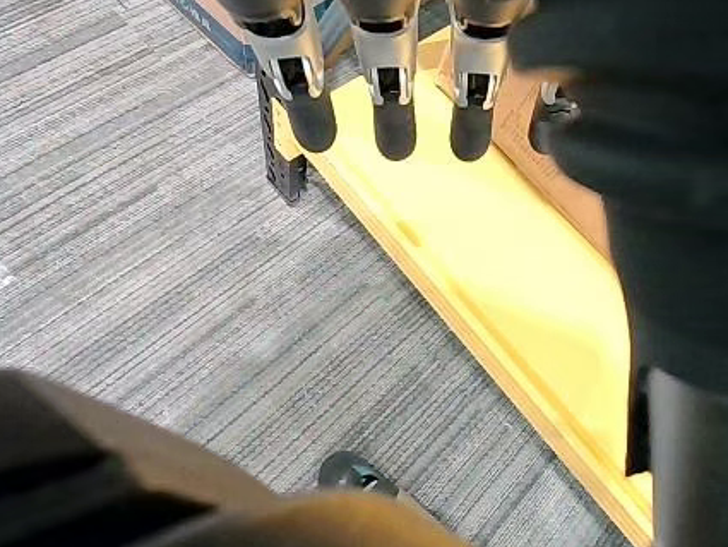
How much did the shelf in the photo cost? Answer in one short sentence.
I can't tell the shelf's price from the photo.

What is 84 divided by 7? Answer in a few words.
It is 12

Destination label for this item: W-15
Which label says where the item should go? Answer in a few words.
Label W-15

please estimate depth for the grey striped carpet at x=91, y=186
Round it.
Depth: 68 centimeters.

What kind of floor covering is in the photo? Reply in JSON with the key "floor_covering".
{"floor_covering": "carpet"}

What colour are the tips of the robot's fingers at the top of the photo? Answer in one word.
Black

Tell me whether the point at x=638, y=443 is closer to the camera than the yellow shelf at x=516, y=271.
Yes

